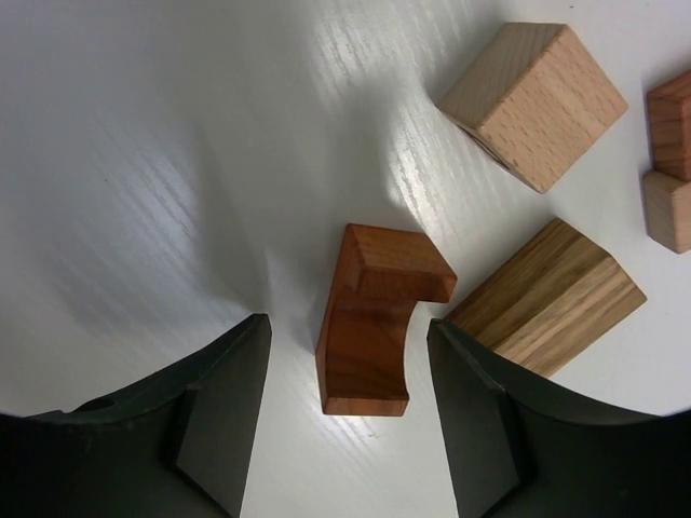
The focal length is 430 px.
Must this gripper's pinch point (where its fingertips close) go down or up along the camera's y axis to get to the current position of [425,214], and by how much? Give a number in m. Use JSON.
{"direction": "up", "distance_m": 0.038}

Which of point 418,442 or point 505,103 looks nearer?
point 505,103

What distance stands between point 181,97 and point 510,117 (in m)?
0.085

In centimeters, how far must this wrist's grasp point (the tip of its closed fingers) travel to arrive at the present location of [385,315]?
1.5

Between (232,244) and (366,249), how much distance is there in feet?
0.145

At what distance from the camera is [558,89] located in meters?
0.100

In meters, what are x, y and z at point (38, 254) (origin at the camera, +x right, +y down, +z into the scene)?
(-0.096, -0.003, 0.128)

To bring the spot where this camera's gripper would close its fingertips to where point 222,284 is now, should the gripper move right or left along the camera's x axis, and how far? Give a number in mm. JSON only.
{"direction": "left", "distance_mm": 42}

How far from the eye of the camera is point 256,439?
0.612ft

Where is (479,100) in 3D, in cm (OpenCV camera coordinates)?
(3.2, -4.1, 10.6)

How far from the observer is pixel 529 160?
10.8 cm

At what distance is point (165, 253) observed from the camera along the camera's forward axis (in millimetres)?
135

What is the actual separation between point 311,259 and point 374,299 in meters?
0.025

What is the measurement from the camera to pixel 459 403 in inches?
3.86

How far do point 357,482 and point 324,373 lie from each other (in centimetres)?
10.2

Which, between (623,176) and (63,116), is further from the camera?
(623,176)

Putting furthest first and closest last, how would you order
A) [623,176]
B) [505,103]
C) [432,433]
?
[432,433]
[623,176]
[505,103]

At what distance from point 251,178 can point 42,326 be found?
3.46 inches

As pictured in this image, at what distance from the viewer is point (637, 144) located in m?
0.144

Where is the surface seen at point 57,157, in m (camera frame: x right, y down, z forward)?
(-0.081, -0.029, 0.115)

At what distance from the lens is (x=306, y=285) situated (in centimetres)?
15.0

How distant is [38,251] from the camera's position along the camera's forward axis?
128mm

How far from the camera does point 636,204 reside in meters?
0.157

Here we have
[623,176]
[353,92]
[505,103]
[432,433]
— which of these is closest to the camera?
[505,103]

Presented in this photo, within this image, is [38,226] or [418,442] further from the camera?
[418,442]

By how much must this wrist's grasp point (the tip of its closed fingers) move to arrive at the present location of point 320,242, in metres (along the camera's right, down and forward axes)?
(-0.008, -0.029, -0.006)

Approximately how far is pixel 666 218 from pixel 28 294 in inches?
8.53
